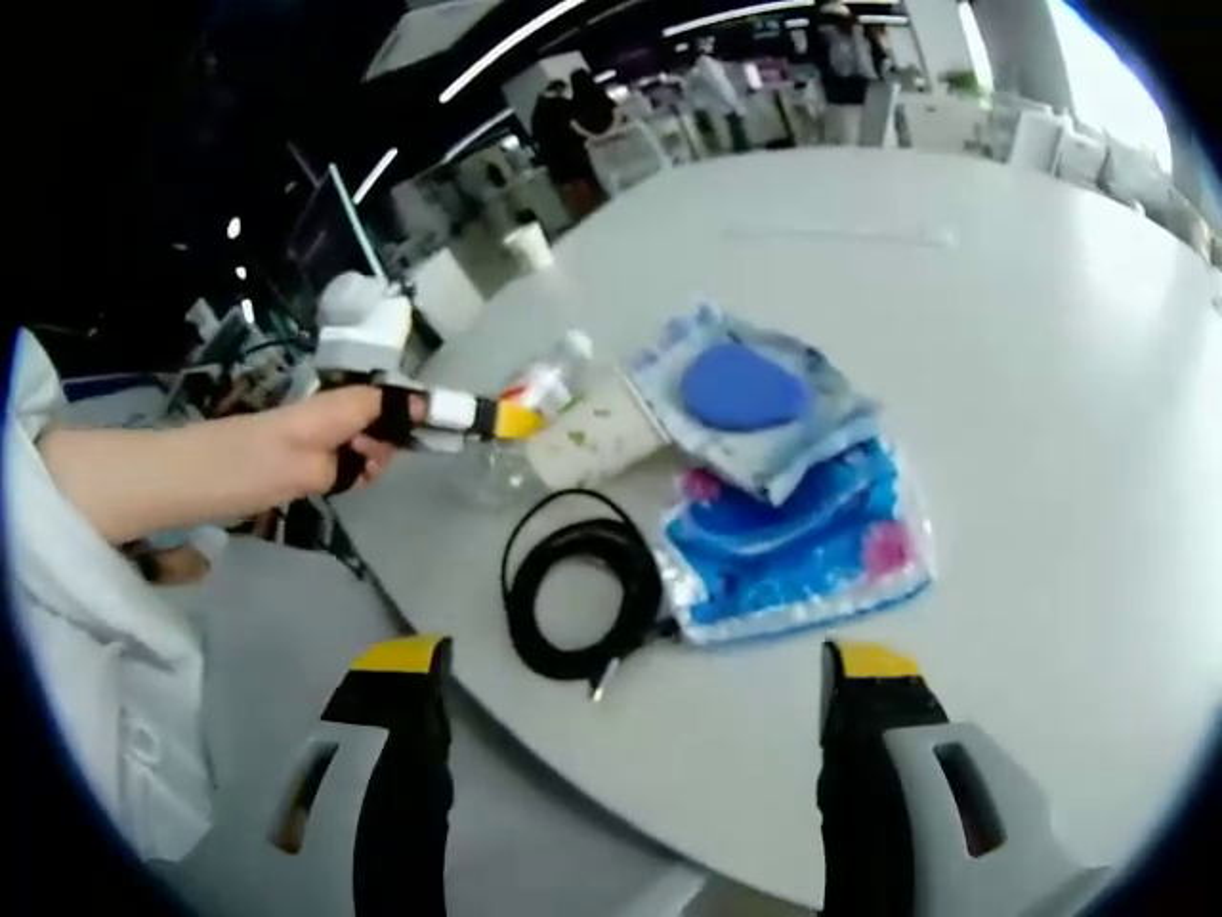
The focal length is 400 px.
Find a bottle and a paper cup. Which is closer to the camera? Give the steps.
Bottle: pixel (499, 476), depth ≈ 34.7 cm
Paper cup: pixel (604, 434), depth ≈ 24.7 cm
Comparison: 24.7 < 34.7
Closer: paper cup
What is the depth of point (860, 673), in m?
0.07
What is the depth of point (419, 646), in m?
0.09
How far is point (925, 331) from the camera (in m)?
0.25
